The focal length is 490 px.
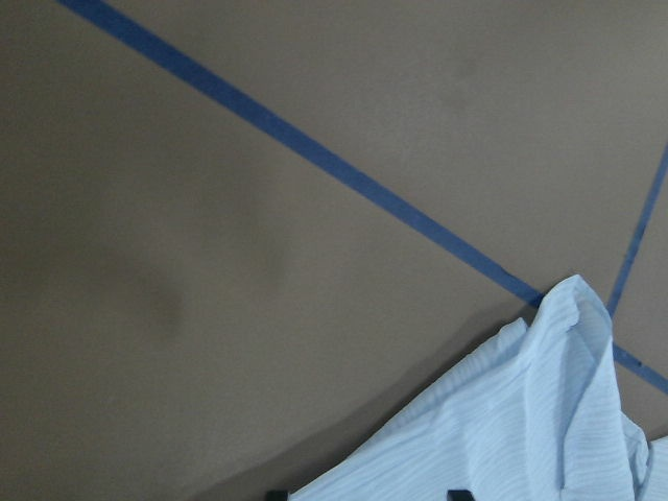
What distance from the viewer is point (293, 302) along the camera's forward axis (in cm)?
22.6

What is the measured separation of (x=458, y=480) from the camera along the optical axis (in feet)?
0.862

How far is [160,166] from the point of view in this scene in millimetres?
197

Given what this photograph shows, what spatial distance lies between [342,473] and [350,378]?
0.144 feet

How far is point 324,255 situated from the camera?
0.231m

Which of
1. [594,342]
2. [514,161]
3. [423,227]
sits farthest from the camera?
[594,342]

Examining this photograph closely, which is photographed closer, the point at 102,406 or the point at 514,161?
the point at 102,406

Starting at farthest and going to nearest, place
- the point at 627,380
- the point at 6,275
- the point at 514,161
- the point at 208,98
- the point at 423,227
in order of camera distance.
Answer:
the point at 627,380 > the point at 514,161 > the point at 423,227 > the point at 208,98 > the point at 6,275

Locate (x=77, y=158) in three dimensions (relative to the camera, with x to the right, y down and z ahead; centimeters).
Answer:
(-9.7, -3.6, 18.4)

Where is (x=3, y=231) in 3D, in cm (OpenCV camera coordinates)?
(-12.0, -0.8, 17.6)

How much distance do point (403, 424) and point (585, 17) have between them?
26.4cm

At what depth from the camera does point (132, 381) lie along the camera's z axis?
0.198 metres

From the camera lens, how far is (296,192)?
222 mm

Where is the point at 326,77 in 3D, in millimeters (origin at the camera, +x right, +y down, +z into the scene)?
(-4, -81, 225)

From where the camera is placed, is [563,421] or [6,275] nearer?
[6,275]

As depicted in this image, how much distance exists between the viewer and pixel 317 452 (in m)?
0.237

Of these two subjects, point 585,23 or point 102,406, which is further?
point 585,23

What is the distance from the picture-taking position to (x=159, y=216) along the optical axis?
0.198m

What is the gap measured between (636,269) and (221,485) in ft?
0.961

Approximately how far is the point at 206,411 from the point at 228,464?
2.8cm

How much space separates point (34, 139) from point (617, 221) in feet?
1.074

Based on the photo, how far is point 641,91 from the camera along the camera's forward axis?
1.055 ft

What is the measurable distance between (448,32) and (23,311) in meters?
0.233
